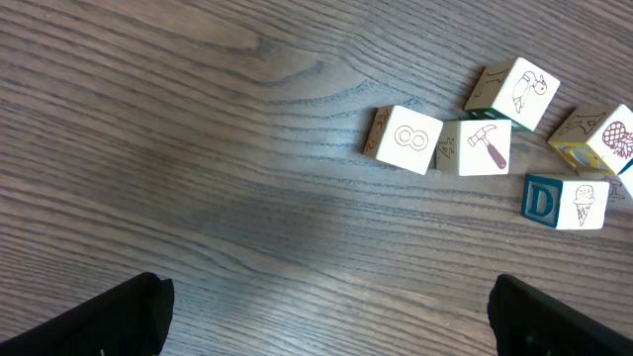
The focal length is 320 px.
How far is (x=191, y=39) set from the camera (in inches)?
6.98

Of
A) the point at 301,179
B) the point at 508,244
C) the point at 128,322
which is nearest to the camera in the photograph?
the point at 128,322

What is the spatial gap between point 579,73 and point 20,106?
0.33 metres

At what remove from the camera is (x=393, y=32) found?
0.619 feet

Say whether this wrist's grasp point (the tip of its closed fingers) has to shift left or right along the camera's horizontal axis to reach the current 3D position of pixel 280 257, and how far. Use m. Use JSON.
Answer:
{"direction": "left", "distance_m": 0.022}

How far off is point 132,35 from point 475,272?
0.843 ft

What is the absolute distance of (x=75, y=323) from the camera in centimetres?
6.3

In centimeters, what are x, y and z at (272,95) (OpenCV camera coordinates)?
(-2.6, -4.8, 18.6)

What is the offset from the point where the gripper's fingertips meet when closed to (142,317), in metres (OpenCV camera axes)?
(-0.045, 0.003, -0.012)

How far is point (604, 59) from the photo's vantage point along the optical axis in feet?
0.68

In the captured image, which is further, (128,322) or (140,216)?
(140,216)

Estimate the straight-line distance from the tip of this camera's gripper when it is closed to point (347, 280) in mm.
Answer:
119

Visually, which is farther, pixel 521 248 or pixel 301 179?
pixel 521 248

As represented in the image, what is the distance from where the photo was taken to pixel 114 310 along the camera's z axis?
2.84 inches

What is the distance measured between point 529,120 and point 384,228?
10.3 centimetres

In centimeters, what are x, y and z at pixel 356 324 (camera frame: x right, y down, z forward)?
(2.6, 9.7, 21.4)

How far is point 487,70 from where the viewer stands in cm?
19.2

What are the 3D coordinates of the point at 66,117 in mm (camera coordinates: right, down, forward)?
(-139, -34, 176)

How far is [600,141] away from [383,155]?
0.421 feet

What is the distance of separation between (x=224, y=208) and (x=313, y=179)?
5.6 cm

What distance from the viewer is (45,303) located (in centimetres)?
18.9

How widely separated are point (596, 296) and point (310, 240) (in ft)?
0.71

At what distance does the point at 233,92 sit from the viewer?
0.603 ft

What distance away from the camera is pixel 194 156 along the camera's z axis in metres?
0.19

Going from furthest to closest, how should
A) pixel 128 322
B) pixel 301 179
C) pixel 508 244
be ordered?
pixel 508 244 → pixel 301 179 → pixel 128 322

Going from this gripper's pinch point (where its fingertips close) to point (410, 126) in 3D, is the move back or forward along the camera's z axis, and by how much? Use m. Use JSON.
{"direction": "forward", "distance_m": 0.072}

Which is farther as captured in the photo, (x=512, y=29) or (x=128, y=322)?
(x=512, y=29)
